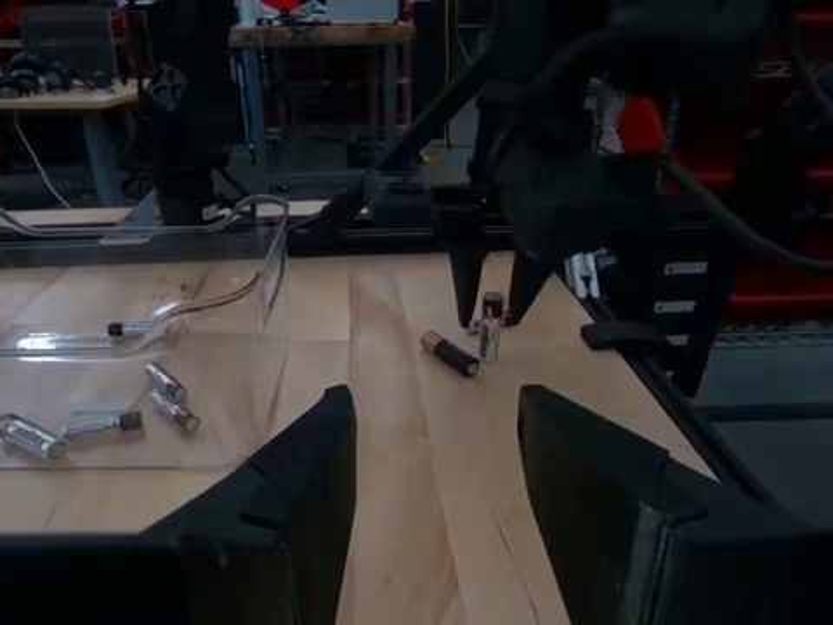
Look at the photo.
Input: Is the small silver battery near [14, 427] sitting left or right of the fingertips?
Output: left
Input: From fingertips to the dark Duracell battery near [438, 346], what's the distance? Give it in cm. A rough figure will do.
Output: 29
Input: fingertips to the small silver battery near [14, 427], forward component along the gripper's pointing direction only? Give it in cm. A rough figure will do.
Output: 19
Input: The small silver battery near [14, 427] - up or down from the gripper's centerline in the wrist image?
Output: down
